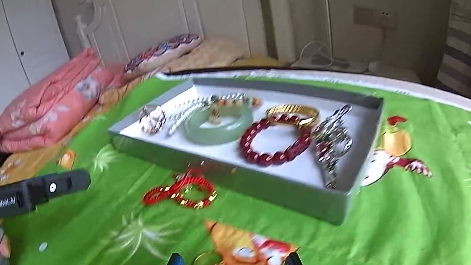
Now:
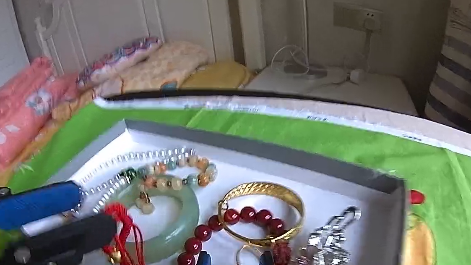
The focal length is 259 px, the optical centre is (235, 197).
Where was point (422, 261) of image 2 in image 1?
[402, 146]
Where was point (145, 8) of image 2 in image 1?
[185, 8]
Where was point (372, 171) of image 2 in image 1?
[361, 94]
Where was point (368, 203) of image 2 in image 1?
[363, 117]
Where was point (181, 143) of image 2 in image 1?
[237, 90]
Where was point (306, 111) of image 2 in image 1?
[324, 76]
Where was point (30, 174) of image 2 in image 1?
[105, 121]
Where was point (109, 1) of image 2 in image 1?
[151, 1]
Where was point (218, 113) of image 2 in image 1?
[260, 78]
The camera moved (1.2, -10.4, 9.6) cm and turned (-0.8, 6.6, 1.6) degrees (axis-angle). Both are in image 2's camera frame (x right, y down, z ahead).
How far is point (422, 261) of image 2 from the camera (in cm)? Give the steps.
Same point in image 1: (402, 146)
Lens distortion: too large to triangulate
Estimated depth ~ 14.2 cm
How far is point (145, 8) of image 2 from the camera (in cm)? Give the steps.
Same point in image 1: (185, 8)
Lens distortion: too large to triangulate
Estimated depth ~ 86.4 cm
